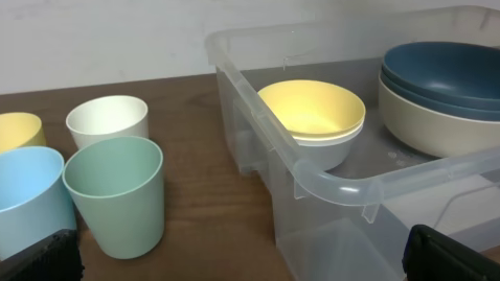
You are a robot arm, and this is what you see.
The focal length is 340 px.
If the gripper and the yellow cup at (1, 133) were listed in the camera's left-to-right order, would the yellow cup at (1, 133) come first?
Yes.
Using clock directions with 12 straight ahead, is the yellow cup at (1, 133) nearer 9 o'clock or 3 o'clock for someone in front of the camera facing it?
3 o'clock.
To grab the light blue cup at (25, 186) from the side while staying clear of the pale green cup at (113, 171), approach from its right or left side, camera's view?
Left.
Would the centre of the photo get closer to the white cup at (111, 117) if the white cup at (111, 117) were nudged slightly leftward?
No.
